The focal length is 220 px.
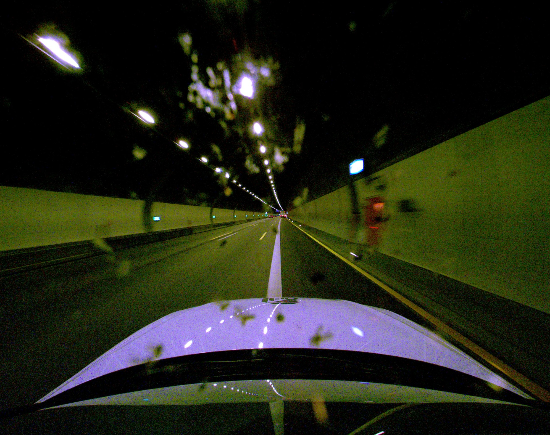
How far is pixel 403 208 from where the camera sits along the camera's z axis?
22.6 ft

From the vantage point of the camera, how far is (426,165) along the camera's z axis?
222 inches

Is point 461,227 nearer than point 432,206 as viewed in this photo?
Yes

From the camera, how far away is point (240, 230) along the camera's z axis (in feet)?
75.9

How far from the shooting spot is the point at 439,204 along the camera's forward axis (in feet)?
17.5

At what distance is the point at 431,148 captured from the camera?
17.4 ft

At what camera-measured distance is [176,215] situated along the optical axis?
2772cm

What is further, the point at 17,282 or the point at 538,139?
the point at 17,282

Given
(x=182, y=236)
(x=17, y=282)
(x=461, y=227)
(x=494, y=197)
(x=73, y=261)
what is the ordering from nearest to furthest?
1. (x=494, y=197)
2. (x=461, y=227)
3. (x=17, y=282)
4. (x=73, y=261)
5. (x=182, y=236)

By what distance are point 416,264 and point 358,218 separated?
202 inches

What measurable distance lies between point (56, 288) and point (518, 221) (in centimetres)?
901

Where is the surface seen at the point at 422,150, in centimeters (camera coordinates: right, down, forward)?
(379, -170, 563)

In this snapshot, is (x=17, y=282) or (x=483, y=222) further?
(x=17, y=282)

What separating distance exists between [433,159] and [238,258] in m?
6.47

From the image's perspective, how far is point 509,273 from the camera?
3.59 metres

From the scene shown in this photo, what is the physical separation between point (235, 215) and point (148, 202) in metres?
41.5

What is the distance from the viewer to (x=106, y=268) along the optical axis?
6714mm

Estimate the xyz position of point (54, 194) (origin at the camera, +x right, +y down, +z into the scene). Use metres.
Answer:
(-12.43, -1.28, 12.56)

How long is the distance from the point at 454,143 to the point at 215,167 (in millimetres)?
25875

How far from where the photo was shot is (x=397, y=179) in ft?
23.3

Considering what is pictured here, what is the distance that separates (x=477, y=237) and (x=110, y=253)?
40.7 feet

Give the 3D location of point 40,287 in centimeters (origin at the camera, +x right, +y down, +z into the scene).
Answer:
(-529, 154, 507)

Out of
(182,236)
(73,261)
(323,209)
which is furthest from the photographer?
(323,209)
